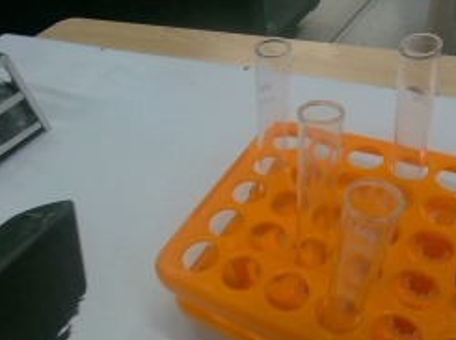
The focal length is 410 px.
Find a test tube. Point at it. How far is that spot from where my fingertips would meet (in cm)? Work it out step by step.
Where the fingertips would meet: at (273, 250), depth ≈ 11.2 cm
Test tube: at (421, 45), depth ≈ 15.1 cm
Forward = object depth - fingertip depth = 15.1 - 11.2 = 3.9 cm
Right of the fingertips ≈ 5.9 cm
Down from the fingertips ≈ -7.4 cm
Straight-line distance = sqrt(forward^2 + right^2 + down^2) = sqrt(3.9^2 + 5.9^2 + (-7.4)^2) = 10.2 cm
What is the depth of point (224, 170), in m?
0.295
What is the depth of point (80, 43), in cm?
54.1
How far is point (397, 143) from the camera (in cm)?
19.0
